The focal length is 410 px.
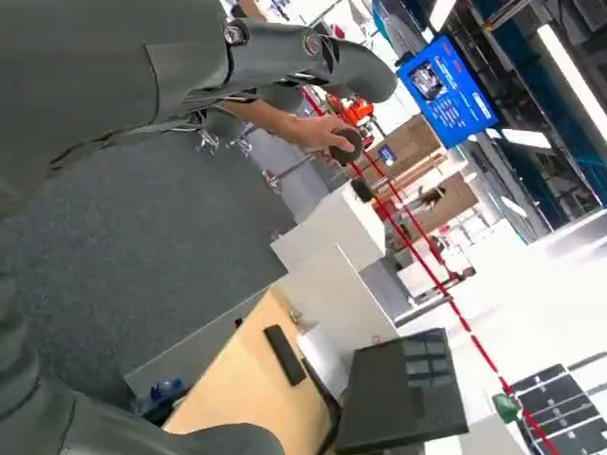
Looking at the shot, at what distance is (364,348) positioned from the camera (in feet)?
4.109

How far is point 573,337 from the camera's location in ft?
11.752

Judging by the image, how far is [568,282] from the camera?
3.498 metres

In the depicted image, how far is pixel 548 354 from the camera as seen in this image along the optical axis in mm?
3645

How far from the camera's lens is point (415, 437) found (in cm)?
83.5

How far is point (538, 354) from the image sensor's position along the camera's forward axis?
144.09 inches

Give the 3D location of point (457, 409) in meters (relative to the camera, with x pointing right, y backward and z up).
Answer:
(0.328, -0.864, -0.388)

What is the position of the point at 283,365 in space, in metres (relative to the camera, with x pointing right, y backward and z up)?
(-0.054, -1.053, -0.359)

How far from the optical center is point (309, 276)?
1254 millimetres

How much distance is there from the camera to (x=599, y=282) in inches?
136.04

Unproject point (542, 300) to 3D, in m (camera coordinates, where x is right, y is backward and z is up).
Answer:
(2.097, -3.562, -0.645)

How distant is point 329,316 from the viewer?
1255 mm
